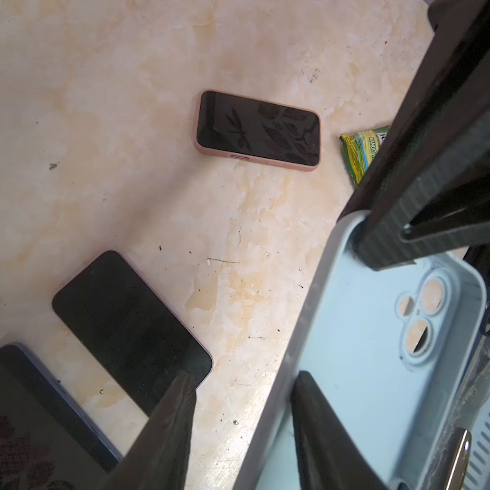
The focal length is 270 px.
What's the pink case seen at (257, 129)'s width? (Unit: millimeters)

73 millimeters

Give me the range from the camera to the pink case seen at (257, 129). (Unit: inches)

12.5 inches

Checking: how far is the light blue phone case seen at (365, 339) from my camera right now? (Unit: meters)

0.106 meters

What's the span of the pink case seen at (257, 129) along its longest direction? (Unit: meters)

0.150 meters

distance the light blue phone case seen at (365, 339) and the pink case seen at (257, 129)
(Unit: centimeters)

26.0 centimeters

